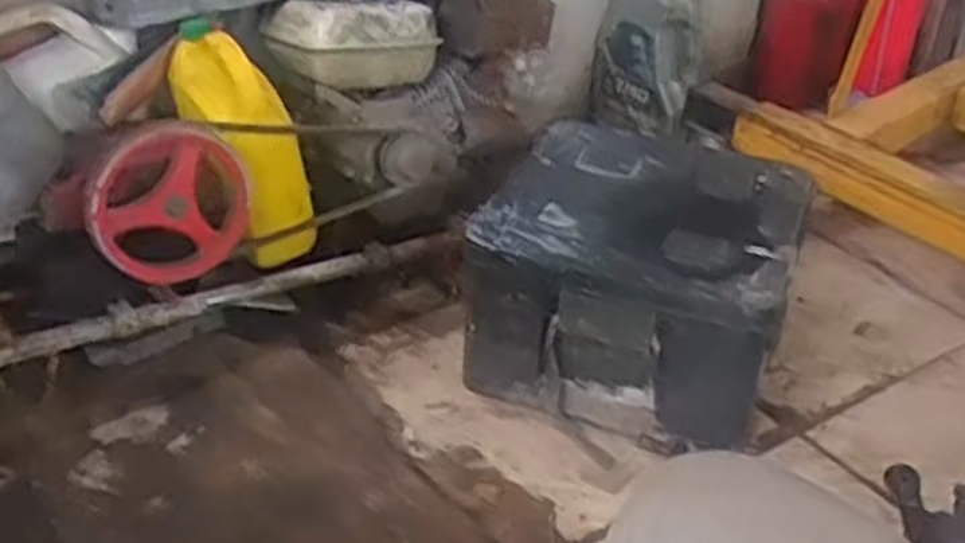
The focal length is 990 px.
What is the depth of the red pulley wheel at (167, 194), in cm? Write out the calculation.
Edge pixels: (82, 204), (249, 204)
Physical size ≈ 19.8 cm
Size in pixels = 249 - 82 = 167 px
Depth = focal length · physical size / size in pixels = 990 · 19.8 / 167 = 117.4 cm
